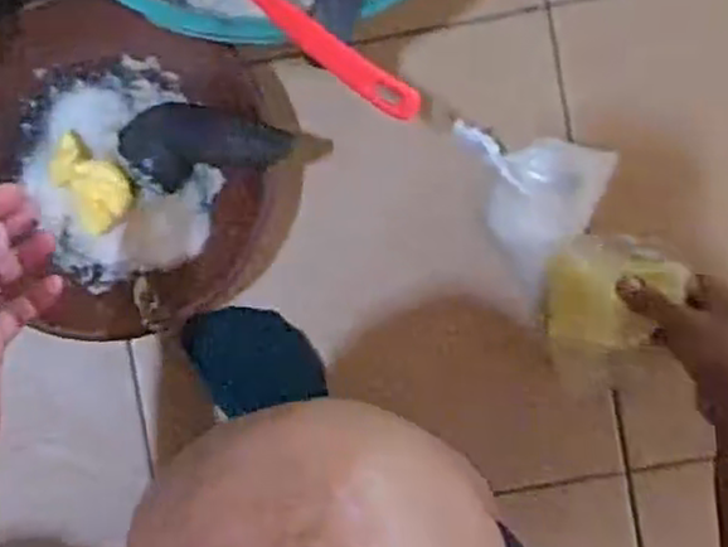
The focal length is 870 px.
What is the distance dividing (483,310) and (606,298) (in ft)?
0.304

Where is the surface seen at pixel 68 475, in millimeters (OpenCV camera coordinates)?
(-252, 173, 710)

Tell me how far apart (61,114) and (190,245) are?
0.503 ft

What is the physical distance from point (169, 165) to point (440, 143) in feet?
0.729

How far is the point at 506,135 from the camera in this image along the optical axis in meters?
0.748

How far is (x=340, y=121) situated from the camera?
0.739 metres

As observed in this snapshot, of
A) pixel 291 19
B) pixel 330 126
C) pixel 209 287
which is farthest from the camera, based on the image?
pixel 330 126

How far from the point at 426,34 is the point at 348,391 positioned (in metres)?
0.305

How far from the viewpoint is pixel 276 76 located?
28.79 inches

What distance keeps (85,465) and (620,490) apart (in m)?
0.449

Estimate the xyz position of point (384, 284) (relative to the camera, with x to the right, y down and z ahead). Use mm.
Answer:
(14, 9, 746)

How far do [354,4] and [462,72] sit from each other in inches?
7.86

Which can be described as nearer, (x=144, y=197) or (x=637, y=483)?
(x=144, y=197)

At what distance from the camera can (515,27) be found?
2.478ft

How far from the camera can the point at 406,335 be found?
736 millimetres

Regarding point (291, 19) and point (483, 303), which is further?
point (483, 303)

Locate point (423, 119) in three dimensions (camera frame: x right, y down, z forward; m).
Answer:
(0.046, -0.127, 0.738)

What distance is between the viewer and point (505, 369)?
73.8 cm

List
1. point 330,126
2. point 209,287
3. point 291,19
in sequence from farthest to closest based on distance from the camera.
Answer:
1. point 330,126
2. point 209,287
3. point 291,19

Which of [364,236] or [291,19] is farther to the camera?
[364,236]

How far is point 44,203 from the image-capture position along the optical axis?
68.2 cm

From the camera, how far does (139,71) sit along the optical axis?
66.9cm

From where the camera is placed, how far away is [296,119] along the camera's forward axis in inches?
28.69
